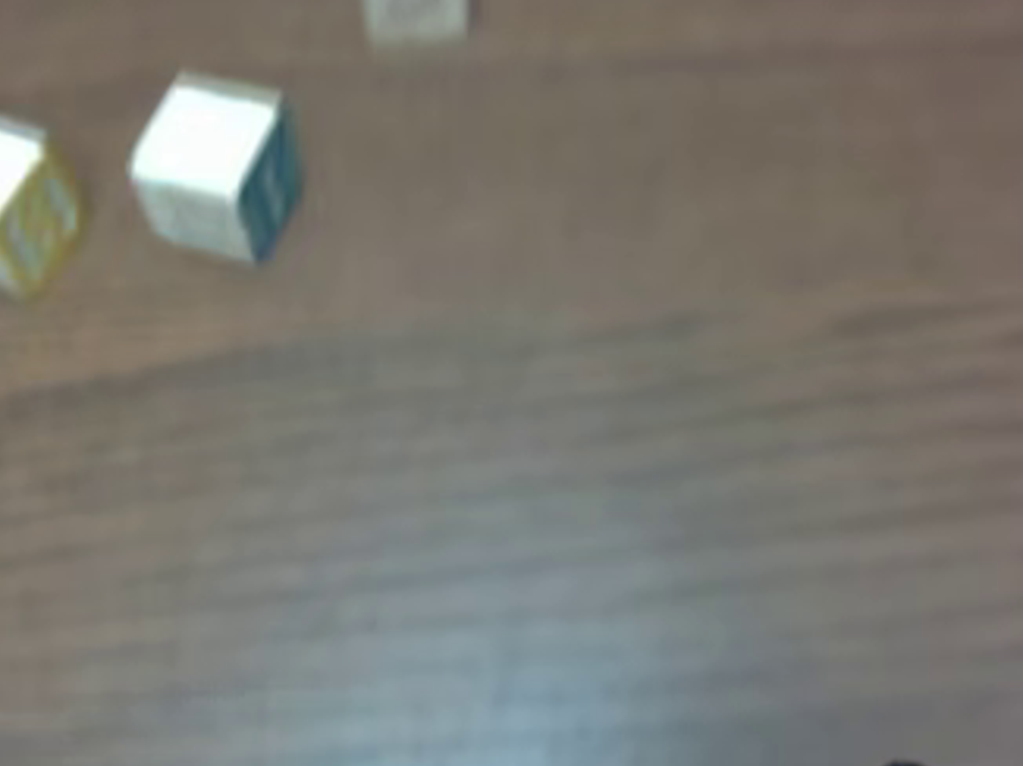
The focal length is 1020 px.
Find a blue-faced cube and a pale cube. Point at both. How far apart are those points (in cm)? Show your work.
Blue-faced cube: pixel (221, 155), depth ≈ 25.6 cm
Pale cube: pixel (400, 20), depth ≈ 30.0 cm
Difference across the image ≈ 7.0 cm
Depth difference = 30.0 − 25.6 = 4.4 cm
Total distance = √(difference across the image² + depth difference²) = √(7.0² + 4.4²) = 8.3 cm
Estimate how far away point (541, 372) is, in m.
0.252
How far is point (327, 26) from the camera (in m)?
0.310
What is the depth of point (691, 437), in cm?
24.0
